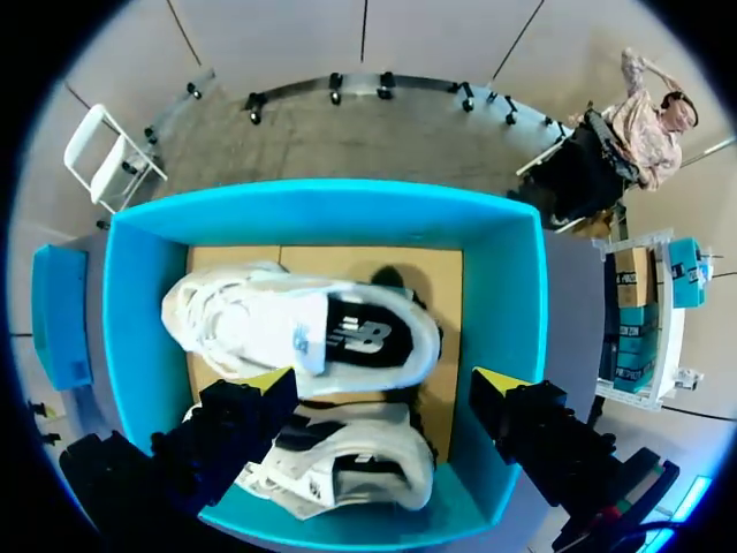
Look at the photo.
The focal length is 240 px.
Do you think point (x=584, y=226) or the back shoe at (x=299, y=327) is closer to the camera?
back shoe at (x=299, y=327)
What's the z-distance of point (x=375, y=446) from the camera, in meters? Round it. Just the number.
0.17
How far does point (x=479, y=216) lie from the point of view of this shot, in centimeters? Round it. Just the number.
16
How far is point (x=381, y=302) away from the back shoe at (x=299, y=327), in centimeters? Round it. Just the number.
6
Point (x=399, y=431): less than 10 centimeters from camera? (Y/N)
N
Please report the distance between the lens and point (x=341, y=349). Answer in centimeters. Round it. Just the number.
21
